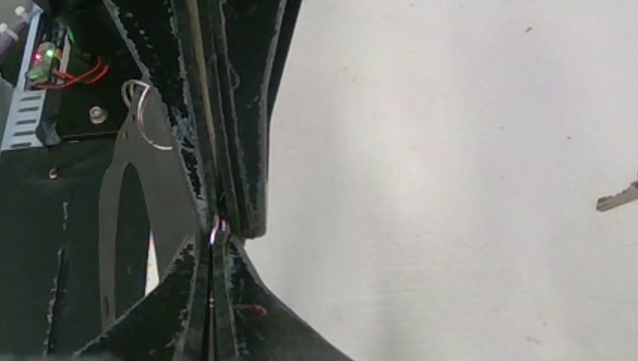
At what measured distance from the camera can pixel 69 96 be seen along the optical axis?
485 millimetres

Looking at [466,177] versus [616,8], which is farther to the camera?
[616,8]

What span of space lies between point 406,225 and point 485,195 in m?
0.05

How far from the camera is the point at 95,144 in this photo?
0.47 metres

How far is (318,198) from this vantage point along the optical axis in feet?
1.43

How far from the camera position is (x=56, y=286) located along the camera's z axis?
413 millimetres

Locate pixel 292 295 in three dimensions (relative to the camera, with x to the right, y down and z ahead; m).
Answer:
(-0.018, 0.071, 0.404)

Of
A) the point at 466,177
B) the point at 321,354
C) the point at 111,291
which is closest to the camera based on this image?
the point at 321,354

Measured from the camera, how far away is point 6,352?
39.2cm

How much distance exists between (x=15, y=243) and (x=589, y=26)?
438 mm

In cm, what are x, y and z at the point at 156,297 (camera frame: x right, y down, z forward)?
(-2.6, 1.9, 10.1)

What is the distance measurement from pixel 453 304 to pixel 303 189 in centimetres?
11.9

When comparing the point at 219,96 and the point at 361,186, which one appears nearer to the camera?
the point at 219,96

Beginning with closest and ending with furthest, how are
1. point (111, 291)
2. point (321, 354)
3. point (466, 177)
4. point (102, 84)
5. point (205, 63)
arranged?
1. point (321, 354)
2. point (205, 63)
3. point (111, 291)
4. point (466, 177)
5. point (102, 84)

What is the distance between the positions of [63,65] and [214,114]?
0.42m

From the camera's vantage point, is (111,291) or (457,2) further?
(457,2)

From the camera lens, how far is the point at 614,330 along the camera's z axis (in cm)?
38.9

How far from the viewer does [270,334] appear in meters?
0.09

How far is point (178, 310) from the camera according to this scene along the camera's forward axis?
0.10 metres

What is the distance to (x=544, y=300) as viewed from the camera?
15.67 inches

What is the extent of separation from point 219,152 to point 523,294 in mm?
302

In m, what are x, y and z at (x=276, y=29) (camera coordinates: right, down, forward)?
(-0.009, -0.030, 0.127)

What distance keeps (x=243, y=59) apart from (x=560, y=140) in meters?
0.36
